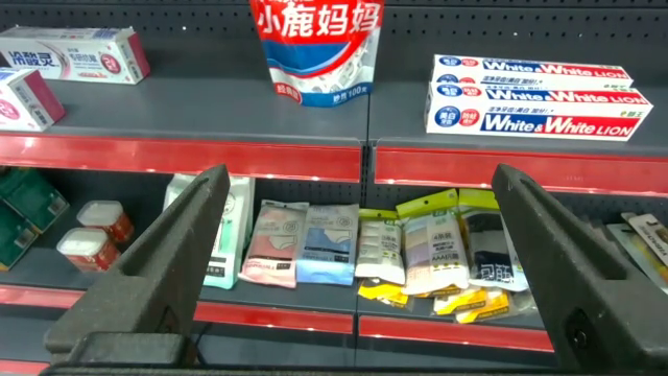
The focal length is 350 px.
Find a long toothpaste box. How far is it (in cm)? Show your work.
Location: (462, 69)
Endpoints: (433, 68), (632, 80)
Apparent size = sqrt((632 - 433)^2 + (80 - 68)^2) = 199 px
Real size: about 20.9 cm
Depth = focal length * real size / apparent size = 350 * 20.9 / 199 = 36.8 cm
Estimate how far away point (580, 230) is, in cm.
9.1
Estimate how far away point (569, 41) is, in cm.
56.5
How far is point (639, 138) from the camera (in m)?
0.371
